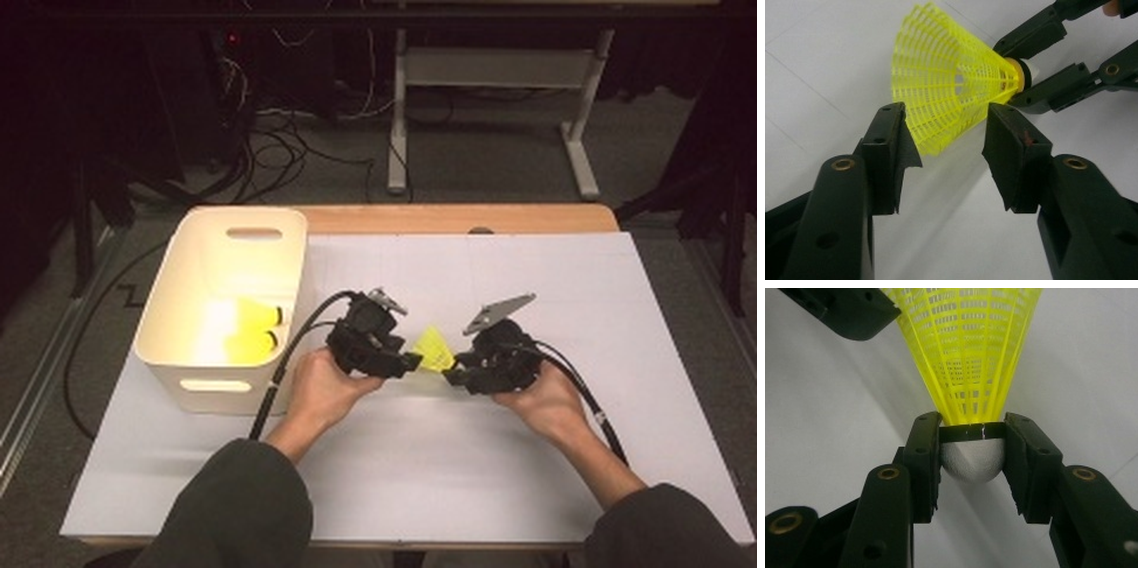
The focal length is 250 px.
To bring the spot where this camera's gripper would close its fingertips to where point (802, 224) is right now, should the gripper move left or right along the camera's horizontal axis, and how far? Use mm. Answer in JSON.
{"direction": "left", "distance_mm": 29}

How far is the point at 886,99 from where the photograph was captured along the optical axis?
0.163m

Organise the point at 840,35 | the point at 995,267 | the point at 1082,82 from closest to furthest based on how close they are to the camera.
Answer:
the point at 1082,82 < the point at 995,267 < the point at 840,35

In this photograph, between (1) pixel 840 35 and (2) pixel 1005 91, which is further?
(1) pixel 840 35

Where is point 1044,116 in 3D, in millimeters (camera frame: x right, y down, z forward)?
(66, -17, 187)

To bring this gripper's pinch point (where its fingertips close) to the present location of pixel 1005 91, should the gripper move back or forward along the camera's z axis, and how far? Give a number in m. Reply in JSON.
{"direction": "forward", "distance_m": 0.024}

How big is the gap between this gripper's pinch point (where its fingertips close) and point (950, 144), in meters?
0.058

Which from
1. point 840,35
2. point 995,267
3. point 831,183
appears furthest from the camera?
point 840,35

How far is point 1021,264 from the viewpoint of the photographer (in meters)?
0.151

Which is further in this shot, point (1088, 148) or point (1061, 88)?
point (1088, 148)

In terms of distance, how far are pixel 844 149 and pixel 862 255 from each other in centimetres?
11.1

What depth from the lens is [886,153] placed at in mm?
74

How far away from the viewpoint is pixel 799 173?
0.137 meters

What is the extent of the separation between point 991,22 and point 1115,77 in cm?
11.8

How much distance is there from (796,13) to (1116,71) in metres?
0.195

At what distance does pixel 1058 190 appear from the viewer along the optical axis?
7.1 centimetres

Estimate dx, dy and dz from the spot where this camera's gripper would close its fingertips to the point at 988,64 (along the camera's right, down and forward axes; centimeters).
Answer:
(2.1, -3.2, 1.6)

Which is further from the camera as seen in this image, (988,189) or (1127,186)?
(1127,186)

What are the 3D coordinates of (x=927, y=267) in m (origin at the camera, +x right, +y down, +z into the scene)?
(-0.013, 0.070, 0.138)

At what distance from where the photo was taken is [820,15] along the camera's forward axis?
0.170 metres

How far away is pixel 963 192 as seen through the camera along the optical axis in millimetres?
156

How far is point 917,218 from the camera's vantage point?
145mm

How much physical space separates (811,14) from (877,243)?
15.9 centimetres

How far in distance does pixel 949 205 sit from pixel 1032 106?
73 millimetres

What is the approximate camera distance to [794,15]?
16.5cm

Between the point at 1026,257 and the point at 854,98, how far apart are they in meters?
0.144

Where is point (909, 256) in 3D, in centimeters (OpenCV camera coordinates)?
(-2.4, 6.4, 13.8)
